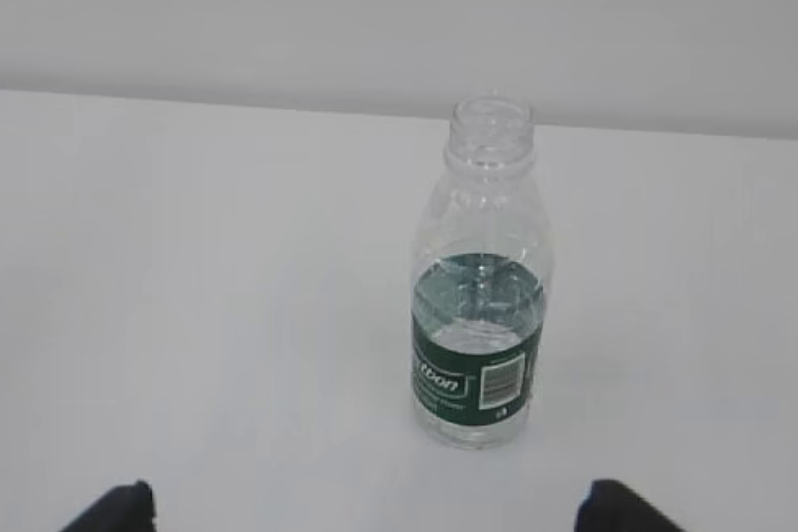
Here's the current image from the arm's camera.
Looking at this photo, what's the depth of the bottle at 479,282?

0.316 metres, roughly.

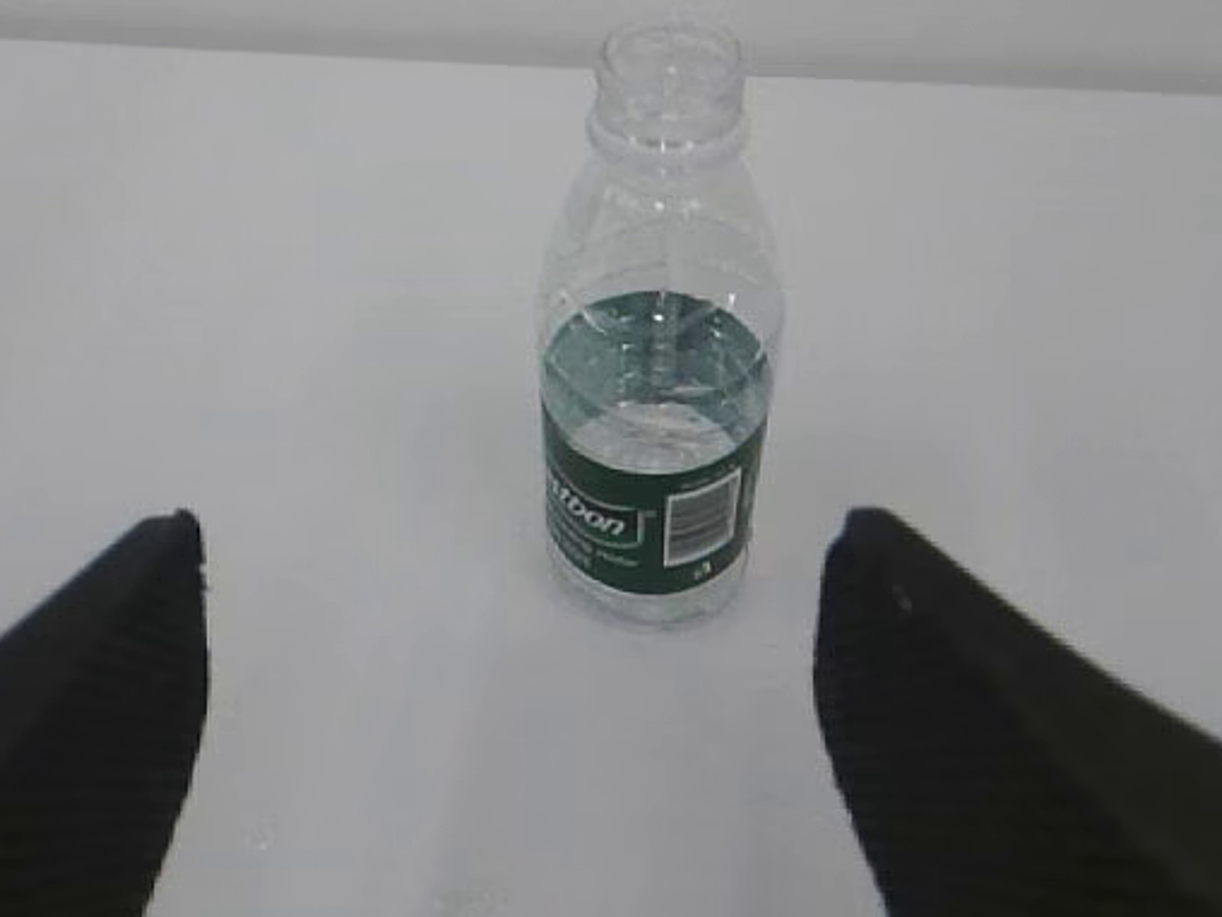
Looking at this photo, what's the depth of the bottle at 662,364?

0.263 metres, roughly.

